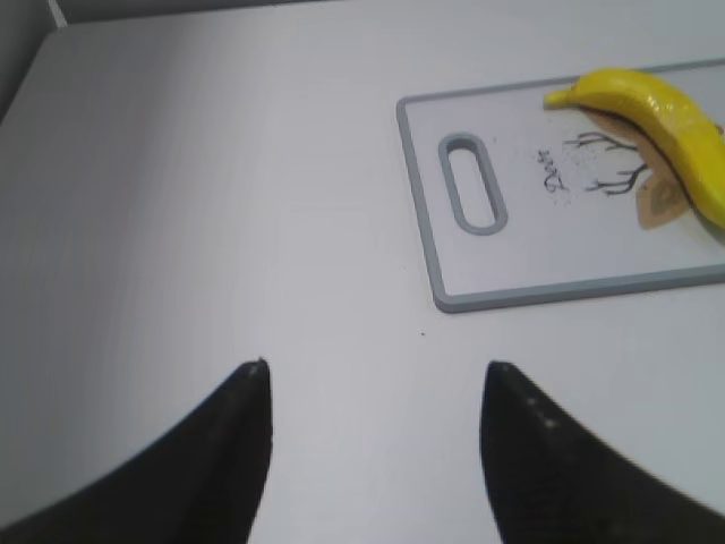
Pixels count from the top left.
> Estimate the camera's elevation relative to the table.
33.5 cm.
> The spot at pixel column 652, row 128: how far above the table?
2.1 cm.
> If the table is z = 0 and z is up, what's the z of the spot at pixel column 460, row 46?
0.0 cm.
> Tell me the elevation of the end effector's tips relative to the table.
21.9 cm.
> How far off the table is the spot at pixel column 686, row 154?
3.1 cm.
